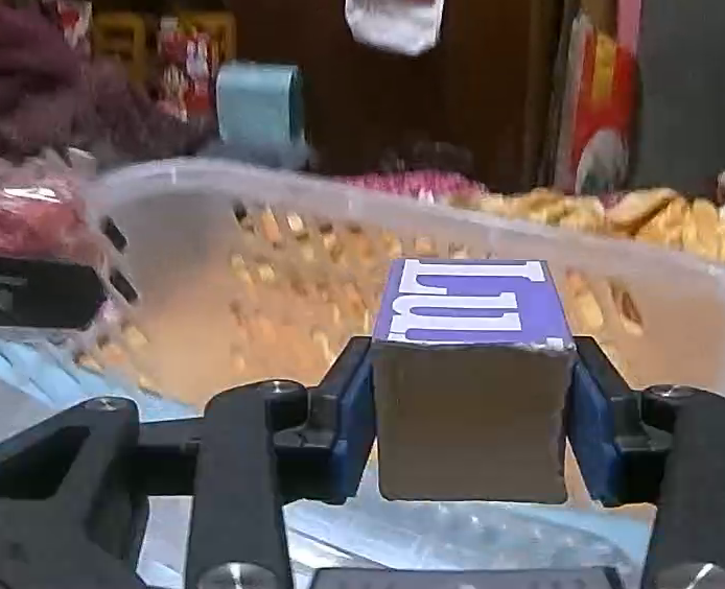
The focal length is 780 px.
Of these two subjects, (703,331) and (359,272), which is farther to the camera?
(359,272)

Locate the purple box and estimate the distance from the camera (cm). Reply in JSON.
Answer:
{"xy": [473, 373], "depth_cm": 12.1}

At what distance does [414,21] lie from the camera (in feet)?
7.626

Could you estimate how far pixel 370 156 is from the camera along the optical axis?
2.636 m

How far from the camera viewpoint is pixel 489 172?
2.485m

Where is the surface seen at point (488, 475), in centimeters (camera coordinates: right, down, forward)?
(2.0, 3.0, 12.7)

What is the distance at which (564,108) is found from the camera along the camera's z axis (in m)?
2.451

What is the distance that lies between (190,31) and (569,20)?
135.0 cm

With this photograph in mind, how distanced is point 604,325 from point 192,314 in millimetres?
198

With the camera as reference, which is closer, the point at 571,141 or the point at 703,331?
the point at 703,331

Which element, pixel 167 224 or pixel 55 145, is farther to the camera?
pixel 55 145

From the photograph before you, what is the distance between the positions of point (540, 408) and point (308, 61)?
8.610 feet

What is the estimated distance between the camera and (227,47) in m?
2.670

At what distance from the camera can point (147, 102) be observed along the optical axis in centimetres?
164.1

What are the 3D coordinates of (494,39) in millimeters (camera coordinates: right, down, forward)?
(403, -790, 2302)

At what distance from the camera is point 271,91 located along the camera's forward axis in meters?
2.535

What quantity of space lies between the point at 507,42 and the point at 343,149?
27.46 inches

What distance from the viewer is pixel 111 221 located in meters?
0.346
